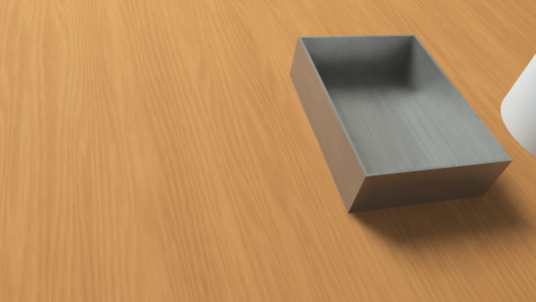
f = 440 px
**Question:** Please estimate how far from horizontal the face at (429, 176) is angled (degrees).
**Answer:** 90

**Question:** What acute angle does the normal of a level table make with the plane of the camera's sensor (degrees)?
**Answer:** 47

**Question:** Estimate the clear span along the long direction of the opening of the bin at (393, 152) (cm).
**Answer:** 11.3

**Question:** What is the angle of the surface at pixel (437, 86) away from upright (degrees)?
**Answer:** 0

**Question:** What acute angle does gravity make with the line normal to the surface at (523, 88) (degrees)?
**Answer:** 90

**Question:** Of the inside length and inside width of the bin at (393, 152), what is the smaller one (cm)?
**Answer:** 8.3

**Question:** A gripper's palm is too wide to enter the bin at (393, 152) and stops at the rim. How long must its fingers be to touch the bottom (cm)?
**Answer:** 3.0

